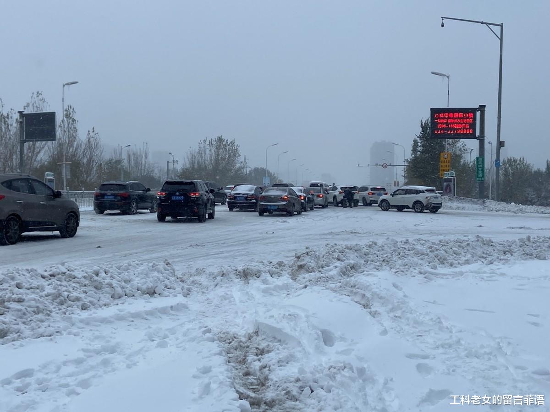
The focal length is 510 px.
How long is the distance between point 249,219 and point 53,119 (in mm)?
17223

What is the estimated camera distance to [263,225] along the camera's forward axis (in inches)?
789

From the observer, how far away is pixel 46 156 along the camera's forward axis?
2012 inches

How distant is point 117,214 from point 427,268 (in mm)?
21058

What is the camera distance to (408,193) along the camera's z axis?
3356 cm

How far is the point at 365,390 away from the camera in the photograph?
13.1ft

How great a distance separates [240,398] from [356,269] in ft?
15.6

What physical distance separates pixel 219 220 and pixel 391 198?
1570cm

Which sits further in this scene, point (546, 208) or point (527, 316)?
point (546, 208)

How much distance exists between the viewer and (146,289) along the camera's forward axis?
22.1 ft

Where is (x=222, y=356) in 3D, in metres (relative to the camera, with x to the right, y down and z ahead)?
(-0.49, 1.39, 4.69)

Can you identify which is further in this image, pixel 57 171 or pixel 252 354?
pixel 57 171

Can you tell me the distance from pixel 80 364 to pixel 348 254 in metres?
5.48

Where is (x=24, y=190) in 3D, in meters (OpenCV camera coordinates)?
(-6.44, -0.39, 13.08)

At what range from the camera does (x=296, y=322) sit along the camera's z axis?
5445 millimetres

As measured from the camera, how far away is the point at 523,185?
7862cm

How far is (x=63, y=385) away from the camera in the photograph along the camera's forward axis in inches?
154

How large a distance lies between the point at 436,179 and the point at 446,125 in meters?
28.2

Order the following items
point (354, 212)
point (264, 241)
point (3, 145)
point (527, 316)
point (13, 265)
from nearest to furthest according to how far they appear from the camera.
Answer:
point (527, 316), point (13, 265), point (264, 241), point (354, 212), point (3, 145)

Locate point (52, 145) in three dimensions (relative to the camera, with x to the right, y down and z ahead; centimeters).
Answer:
(-2294, -620, 5231)

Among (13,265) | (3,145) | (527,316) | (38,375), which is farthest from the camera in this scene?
(3,145)

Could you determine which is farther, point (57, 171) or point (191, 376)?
point (57, 171)

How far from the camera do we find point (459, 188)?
75688 millimetres
